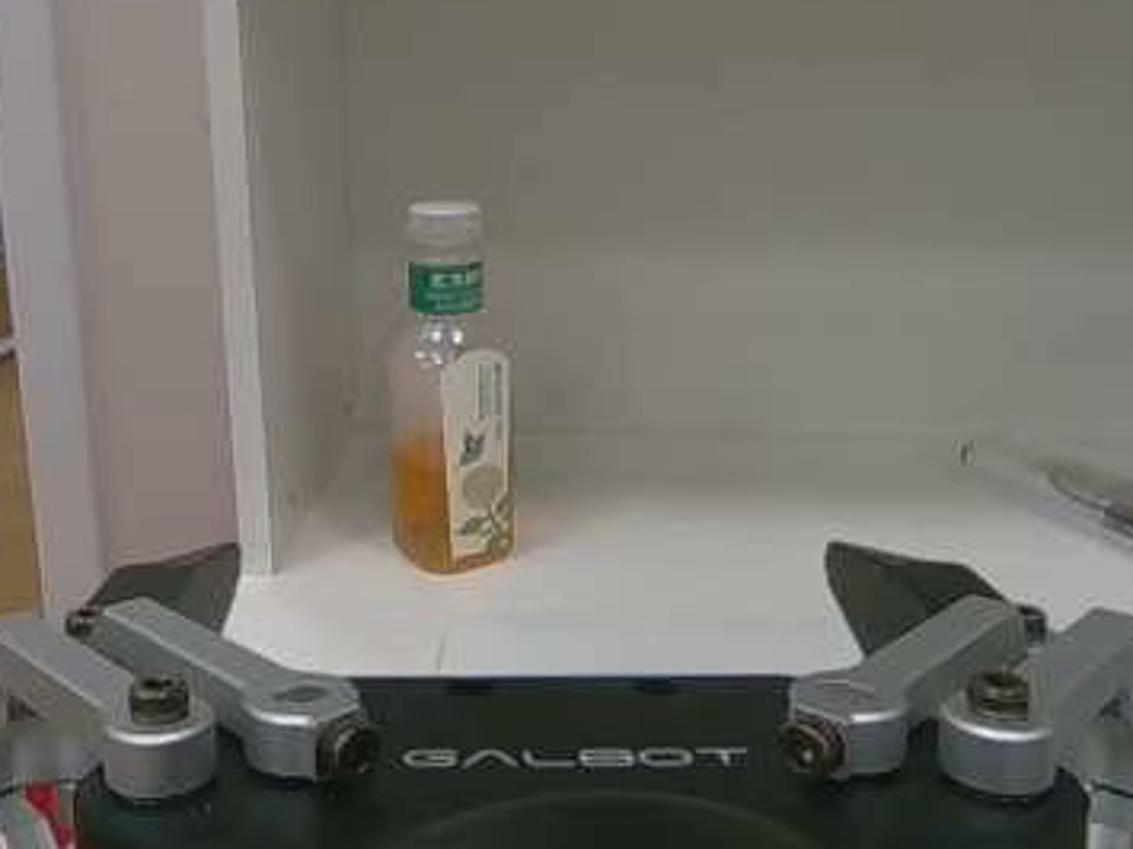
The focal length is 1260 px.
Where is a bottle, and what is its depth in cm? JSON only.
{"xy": [448, 371], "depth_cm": 67.2}
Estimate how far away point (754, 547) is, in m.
0.733
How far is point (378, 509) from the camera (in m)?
0.789
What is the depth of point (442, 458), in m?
0.684
